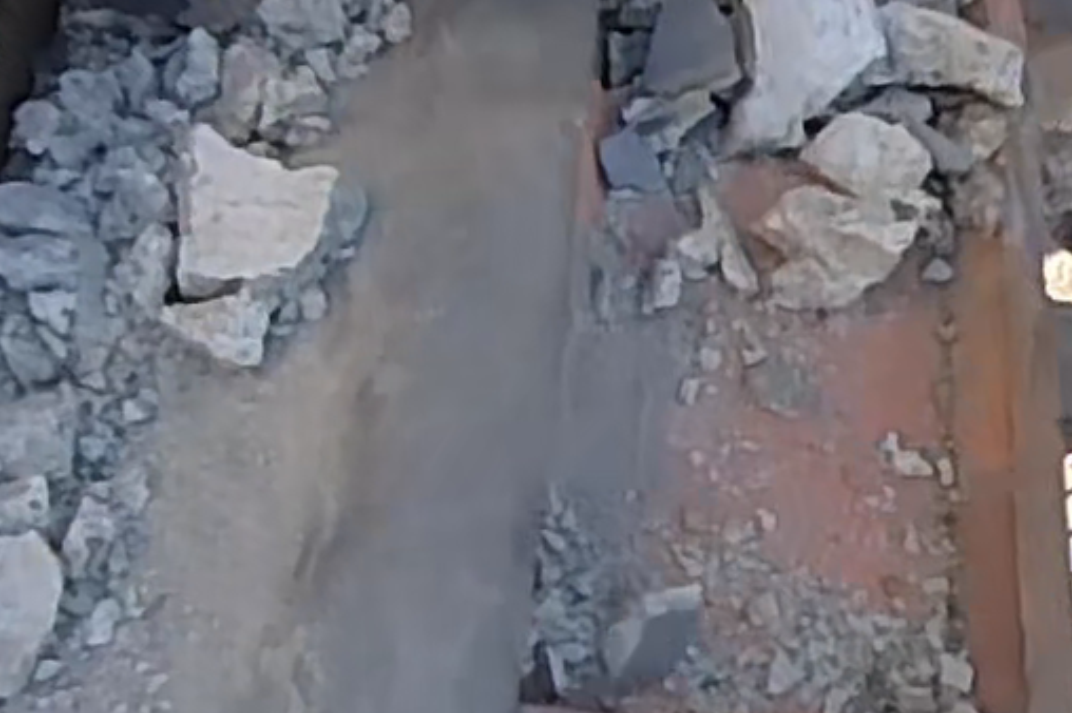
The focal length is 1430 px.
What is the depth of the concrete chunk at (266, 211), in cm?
40.9
